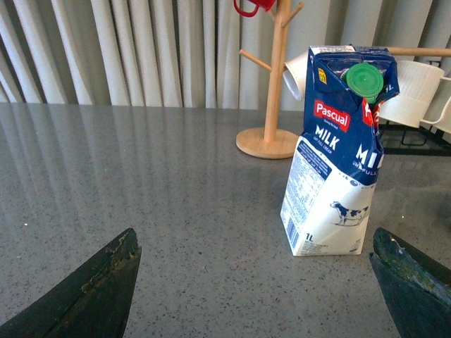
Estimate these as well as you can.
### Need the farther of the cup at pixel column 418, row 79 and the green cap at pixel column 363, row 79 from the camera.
cup

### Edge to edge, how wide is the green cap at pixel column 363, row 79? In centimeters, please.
3.0

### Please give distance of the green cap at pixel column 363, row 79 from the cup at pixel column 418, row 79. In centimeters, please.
31.1

